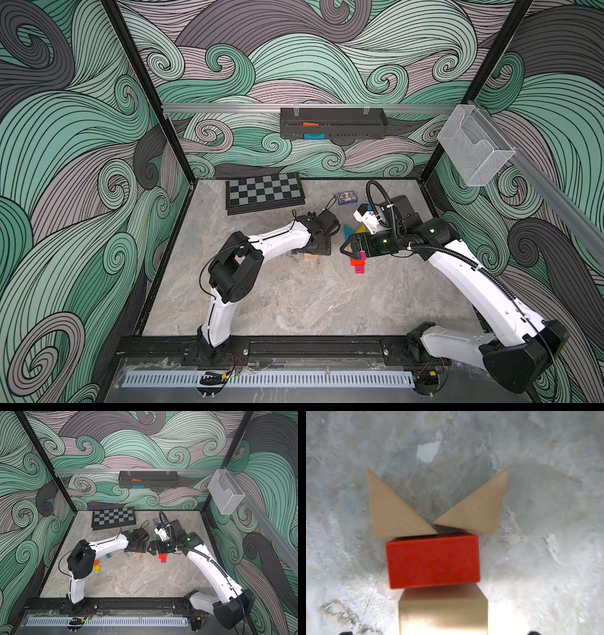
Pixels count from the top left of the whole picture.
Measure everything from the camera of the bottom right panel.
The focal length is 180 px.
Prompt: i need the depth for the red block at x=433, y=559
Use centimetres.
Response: It's roughly 11.2 centimetres from the lens.

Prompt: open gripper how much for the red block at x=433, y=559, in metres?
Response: I'd estimate 0.030 metres.

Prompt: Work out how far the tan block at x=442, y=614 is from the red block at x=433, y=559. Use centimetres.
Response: ~3.5 centimetres

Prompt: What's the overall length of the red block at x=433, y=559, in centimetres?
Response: 5.9 centimetres.

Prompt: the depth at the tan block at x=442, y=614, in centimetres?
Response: Looks like 11.7 centimetres.

